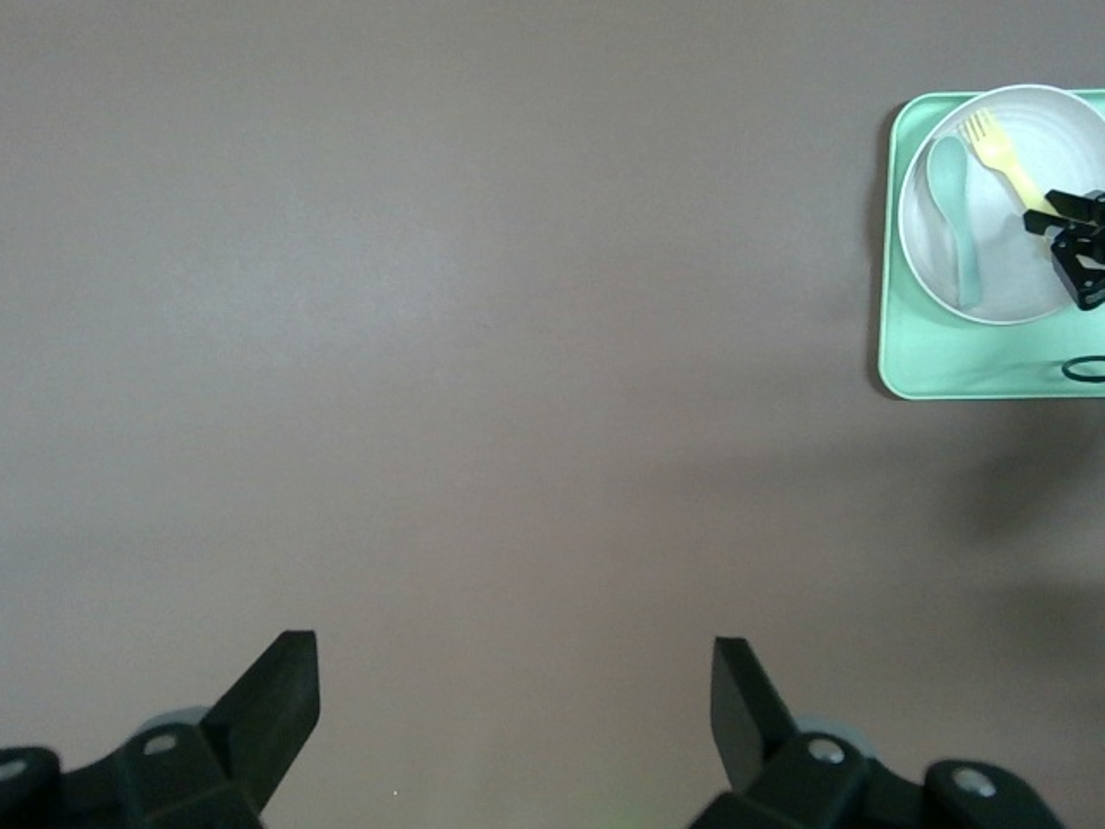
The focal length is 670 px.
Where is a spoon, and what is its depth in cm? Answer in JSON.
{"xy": [945, 168], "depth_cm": 58.6}
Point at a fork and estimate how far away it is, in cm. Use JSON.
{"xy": [985, 133], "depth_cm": 58.0}
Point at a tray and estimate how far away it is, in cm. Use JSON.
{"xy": [938, 354], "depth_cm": 61.0}
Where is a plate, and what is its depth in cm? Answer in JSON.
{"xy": [1057, 130], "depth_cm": 57.8}
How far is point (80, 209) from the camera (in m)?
0.597
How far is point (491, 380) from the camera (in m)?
0.617
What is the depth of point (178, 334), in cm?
61.2
